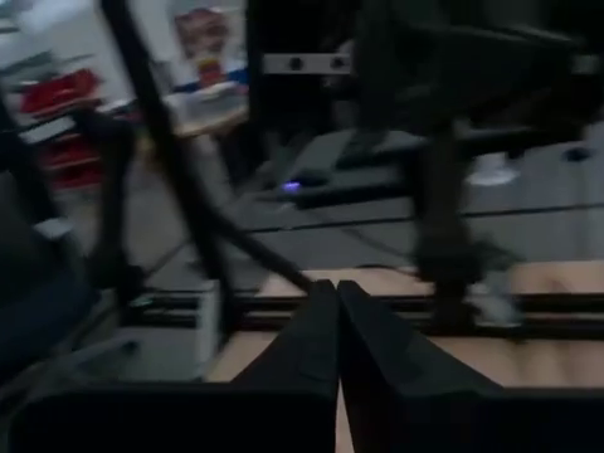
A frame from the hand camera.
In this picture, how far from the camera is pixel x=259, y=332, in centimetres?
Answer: 70.3
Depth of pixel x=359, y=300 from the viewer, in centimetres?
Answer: 9.2
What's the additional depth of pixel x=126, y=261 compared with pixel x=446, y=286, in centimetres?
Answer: 20.5
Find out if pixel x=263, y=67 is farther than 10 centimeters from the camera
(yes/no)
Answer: Yes.
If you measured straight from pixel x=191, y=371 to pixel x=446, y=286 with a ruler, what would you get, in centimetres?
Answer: 41.4
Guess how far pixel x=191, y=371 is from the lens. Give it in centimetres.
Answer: 64.8
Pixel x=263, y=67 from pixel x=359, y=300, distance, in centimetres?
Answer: 13.6
